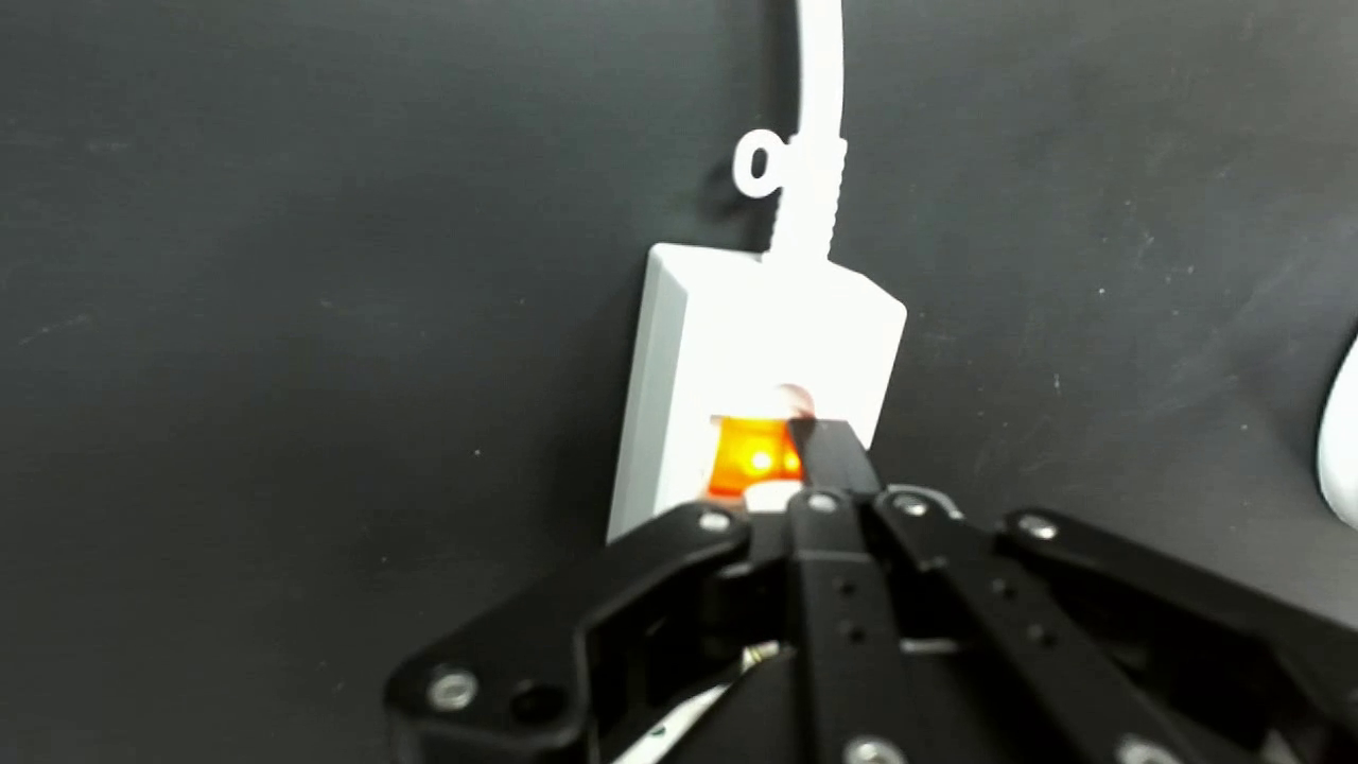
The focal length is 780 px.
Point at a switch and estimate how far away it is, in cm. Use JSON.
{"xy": [752, 457], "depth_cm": 17.1}
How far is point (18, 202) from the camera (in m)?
0.15
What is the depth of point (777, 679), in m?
0.09
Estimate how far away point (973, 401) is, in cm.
23.2
